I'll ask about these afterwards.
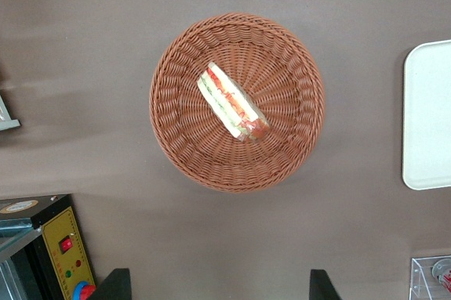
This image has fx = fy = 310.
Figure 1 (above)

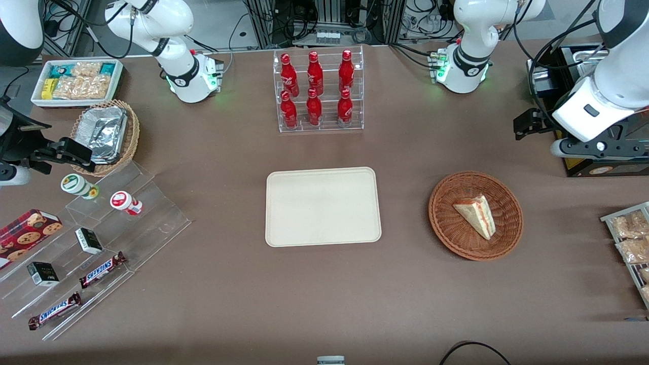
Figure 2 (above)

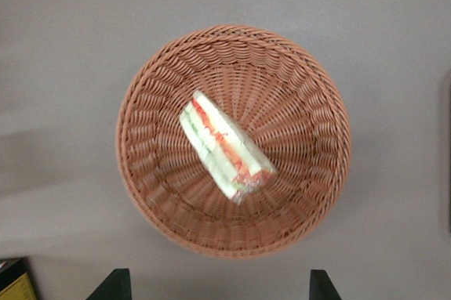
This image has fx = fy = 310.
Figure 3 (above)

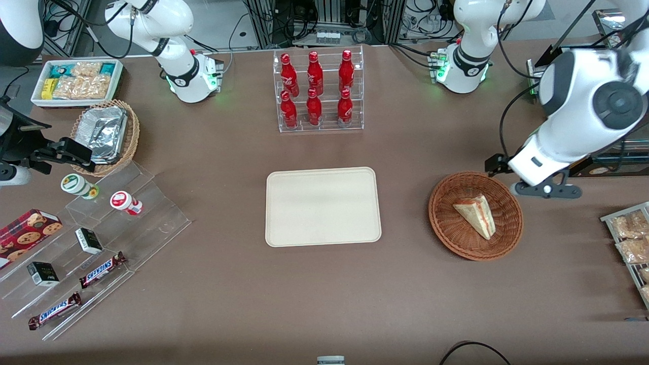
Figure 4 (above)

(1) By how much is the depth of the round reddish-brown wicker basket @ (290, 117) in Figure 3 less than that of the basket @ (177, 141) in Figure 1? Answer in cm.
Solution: 14.7 centimeters
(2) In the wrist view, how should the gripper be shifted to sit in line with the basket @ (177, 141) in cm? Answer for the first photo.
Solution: left by 10.8 centimeters; up by 5.0 centimeters
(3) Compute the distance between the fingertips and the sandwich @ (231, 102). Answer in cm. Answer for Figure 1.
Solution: 33.9 centimeters
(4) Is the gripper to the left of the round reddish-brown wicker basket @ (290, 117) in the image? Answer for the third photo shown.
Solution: yes
